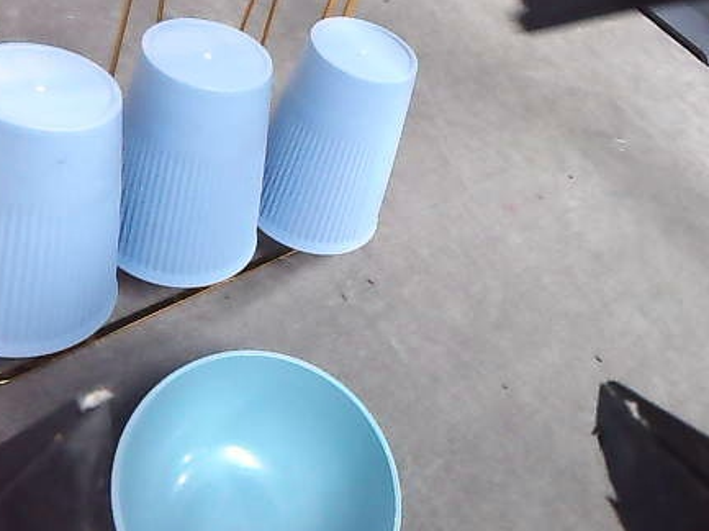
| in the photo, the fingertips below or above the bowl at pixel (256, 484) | above |
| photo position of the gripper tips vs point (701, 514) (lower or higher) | higher |
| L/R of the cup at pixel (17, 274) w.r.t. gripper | left |
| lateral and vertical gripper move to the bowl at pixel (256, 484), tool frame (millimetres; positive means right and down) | (-47, 163) |
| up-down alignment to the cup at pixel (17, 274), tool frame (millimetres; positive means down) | 49 |
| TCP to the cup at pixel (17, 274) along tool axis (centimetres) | 16.6 |
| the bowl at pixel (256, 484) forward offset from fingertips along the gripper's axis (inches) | 7.1 |
